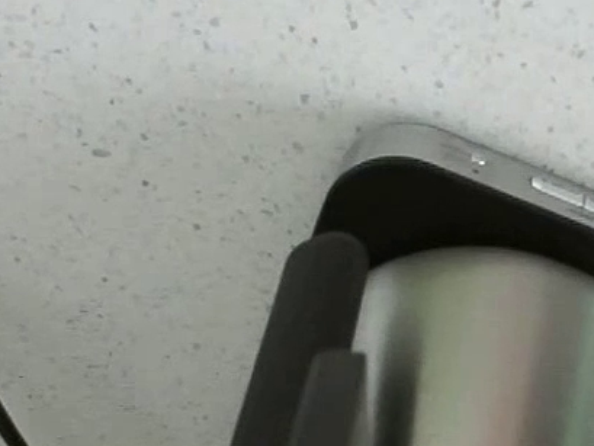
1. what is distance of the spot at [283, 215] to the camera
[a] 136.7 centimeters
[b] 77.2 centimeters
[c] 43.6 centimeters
c
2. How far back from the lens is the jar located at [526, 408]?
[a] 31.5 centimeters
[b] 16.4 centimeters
a
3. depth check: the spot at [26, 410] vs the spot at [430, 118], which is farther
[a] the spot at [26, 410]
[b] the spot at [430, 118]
a
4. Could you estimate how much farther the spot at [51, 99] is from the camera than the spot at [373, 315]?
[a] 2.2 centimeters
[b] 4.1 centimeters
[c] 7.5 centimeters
c
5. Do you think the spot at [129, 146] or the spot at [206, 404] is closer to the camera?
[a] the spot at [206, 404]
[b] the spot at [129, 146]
b
